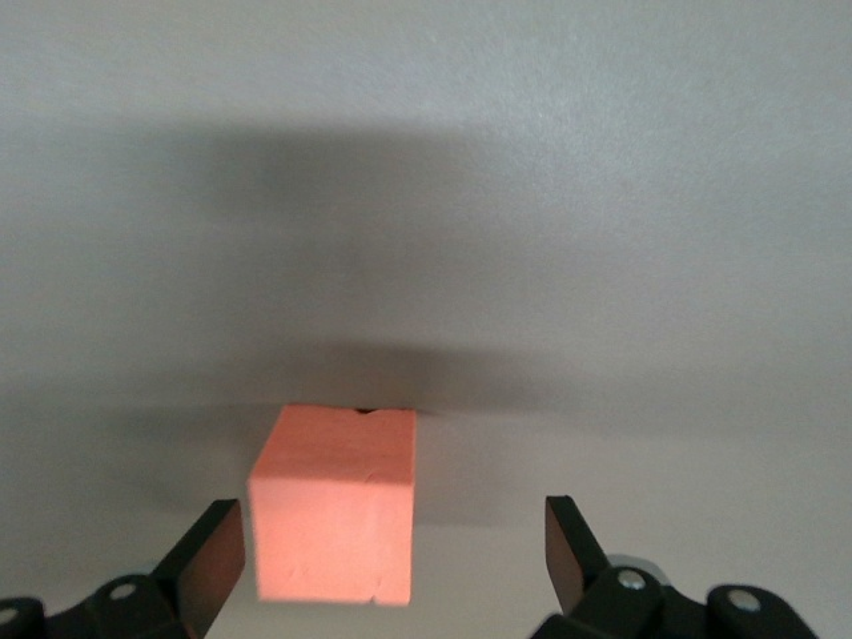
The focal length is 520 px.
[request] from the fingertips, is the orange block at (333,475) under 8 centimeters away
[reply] yes
